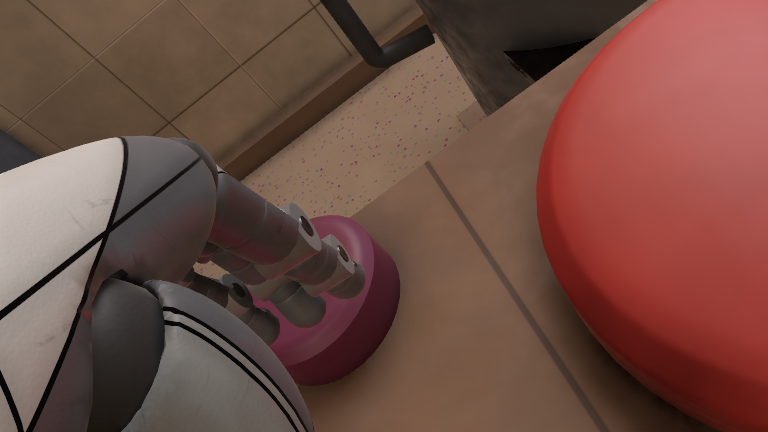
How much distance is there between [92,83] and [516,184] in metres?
1.69

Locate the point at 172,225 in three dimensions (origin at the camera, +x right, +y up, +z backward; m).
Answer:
(-0.035, -0.002, -0.105)

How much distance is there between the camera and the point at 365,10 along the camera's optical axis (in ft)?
6.16

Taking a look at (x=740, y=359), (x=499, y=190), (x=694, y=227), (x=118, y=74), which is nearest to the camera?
(x=740, y=359)

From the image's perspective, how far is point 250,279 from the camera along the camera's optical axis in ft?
0.69

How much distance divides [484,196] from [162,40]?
1.60m

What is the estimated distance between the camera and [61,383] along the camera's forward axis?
6.8 centimetres

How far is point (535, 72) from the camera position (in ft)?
2.86

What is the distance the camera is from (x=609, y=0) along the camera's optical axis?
0.80 metres

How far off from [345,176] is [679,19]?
148.0 cm

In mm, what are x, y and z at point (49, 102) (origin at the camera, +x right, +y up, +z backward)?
(-936, 318, -1749)

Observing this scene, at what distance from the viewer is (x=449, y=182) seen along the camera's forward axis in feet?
1.30

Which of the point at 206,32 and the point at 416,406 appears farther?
the point at 206,32

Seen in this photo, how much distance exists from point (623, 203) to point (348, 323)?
0.15 m

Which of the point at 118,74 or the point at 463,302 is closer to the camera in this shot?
the point at 463,302

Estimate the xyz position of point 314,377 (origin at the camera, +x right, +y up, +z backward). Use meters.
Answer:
(-0.039, -0.091, -0.352)

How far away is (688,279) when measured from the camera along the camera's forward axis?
23.9 cm

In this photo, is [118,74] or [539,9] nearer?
[539,9]

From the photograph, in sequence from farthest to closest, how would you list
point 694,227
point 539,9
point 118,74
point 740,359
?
point 118,74 → point 539,9 → point 694,227 → point 740,359

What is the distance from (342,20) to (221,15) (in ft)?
2.91

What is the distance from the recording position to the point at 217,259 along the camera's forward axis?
0.20 metres

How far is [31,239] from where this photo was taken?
7.5 cm

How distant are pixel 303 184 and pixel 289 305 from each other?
65.07 inches
